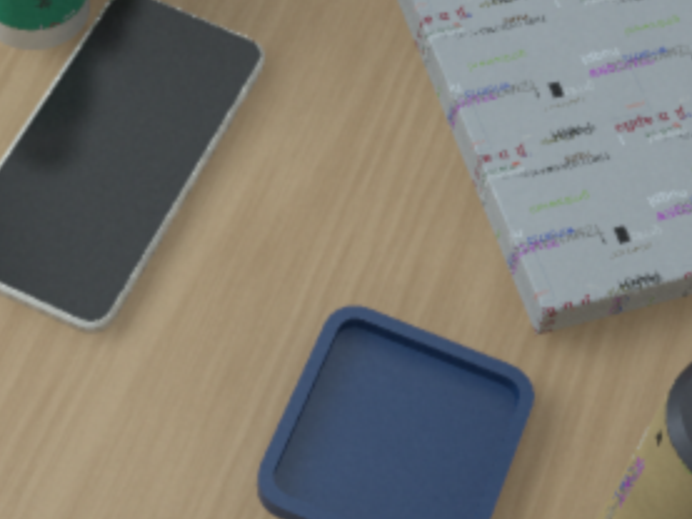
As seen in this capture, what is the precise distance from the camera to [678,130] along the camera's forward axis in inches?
31.43

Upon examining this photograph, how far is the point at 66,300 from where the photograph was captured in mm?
748

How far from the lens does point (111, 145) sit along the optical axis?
784mm

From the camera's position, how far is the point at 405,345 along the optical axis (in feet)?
2.481

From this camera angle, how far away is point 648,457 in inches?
24.93

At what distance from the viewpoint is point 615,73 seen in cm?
81.0

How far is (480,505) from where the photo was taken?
0.718 metres

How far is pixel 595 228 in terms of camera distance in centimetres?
77.1

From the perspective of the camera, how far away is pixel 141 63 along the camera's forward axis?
31.73 inches
